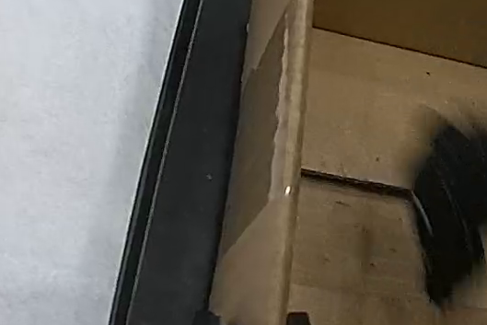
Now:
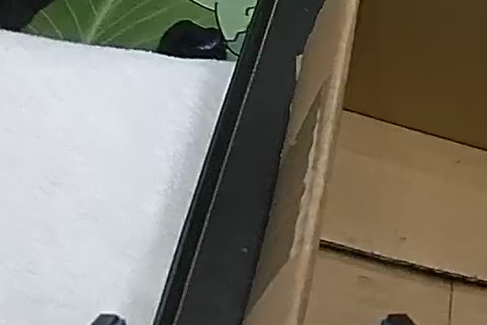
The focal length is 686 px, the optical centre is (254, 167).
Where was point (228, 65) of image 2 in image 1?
out of view
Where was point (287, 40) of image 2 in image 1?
out of view
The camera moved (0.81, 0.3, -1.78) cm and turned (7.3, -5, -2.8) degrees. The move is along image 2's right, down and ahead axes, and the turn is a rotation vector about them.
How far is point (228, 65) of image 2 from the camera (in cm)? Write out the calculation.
Same point in image 1: out of view, so can't triangulate
Depth by eye ~ 32.3 cm
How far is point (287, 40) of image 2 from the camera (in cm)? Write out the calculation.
Same point in image 1: out of view, so can't triangulate
Depth by eye ~ 32.8 cm
